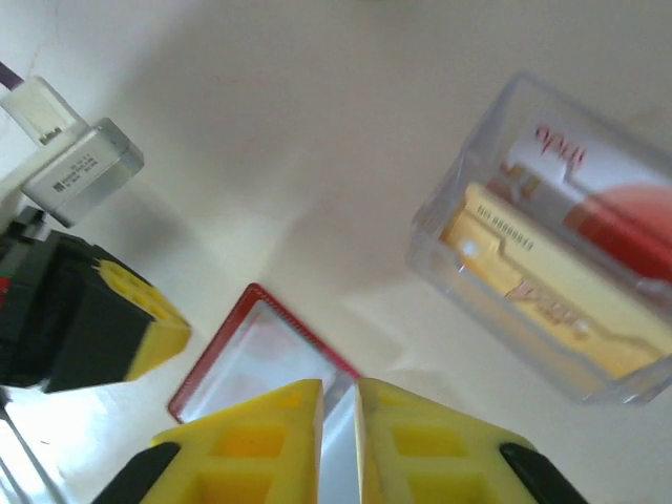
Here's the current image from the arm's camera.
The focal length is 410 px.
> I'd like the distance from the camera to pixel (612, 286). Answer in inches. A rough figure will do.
6
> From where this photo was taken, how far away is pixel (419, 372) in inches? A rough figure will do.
8
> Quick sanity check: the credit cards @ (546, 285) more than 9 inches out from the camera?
no
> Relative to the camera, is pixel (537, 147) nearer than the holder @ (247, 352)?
yes
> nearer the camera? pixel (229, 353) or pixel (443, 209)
pixel (443, 209)
